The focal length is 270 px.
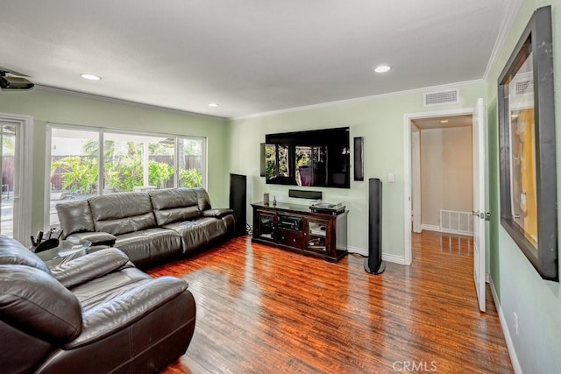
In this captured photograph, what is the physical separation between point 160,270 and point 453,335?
129 inches

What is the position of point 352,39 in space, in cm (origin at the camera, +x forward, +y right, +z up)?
(219, 59, 121)

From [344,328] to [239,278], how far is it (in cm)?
145

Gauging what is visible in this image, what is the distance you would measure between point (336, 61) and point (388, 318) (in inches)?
96.9

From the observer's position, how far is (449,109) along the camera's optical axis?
3377 mm

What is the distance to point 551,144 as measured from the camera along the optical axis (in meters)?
1.06

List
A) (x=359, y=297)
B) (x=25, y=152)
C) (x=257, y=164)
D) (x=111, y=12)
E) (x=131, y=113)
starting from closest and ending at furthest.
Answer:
(x=111, y=12) → (x=359, y=297) → (x=25, y=152) → (x=131, y=113) → (x=257, y=164)

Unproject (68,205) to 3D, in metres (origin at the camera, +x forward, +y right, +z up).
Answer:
(3.51, -2.78, -0.24)

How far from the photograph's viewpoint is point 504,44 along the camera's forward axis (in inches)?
83.6

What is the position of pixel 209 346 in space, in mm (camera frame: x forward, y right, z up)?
(2014, -538, -1202)

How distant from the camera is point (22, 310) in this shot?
109cm

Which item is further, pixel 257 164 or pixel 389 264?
pixel 257 164

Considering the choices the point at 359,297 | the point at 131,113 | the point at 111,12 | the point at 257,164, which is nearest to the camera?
the point at 111,12

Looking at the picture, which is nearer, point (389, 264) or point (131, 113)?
point (389, 264)

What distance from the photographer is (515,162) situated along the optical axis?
1.62 metres

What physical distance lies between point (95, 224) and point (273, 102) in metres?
3.10

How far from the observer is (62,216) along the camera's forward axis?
11.2ft

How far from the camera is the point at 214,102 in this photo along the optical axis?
14.3 ft

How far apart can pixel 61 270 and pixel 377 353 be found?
8.09 ft

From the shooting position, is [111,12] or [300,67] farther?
[300,67]

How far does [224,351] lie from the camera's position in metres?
1.96

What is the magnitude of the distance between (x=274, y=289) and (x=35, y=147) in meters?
3.62

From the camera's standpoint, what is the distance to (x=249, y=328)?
2.23m
